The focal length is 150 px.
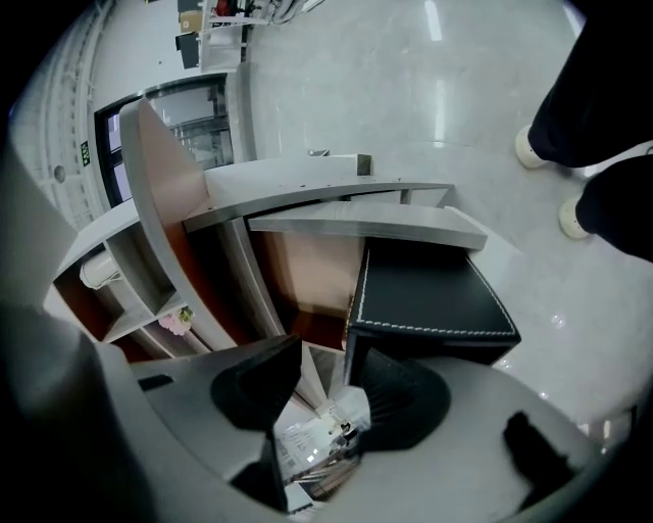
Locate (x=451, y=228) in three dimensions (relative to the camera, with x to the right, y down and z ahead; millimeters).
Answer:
(82, -22, 87)

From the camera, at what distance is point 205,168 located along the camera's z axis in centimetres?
190.2

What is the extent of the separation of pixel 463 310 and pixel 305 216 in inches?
4.80

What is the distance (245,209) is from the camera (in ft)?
0.38

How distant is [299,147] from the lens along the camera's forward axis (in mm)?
1089

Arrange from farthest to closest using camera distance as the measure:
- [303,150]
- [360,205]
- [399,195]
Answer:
1. [303,150]
2. [399,195]
3. [360,205]

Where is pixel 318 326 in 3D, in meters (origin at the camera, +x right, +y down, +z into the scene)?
(-0.018, 0.104, 0.235)

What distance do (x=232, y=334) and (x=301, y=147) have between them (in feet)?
4.52

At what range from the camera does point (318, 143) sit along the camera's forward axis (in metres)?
0.91

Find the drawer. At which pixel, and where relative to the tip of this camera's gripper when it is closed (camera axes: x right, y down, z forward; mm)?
(434, 296), offset (68, -32, -27)

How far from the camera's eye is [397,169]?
62.3cm

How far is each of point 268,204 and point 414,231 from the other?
0.388ft

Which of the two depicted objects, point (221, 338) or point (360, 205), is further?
point (360, 205)

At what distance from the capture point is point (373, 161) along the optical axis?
0.69 metres

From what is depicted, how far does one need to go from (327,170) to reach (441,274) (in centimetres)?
60.5

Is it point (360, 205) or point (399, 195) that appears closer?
point (360, 205)

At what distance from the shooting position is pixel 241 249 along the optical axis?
0.408ft

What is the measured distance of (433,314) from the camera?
0.224 ft
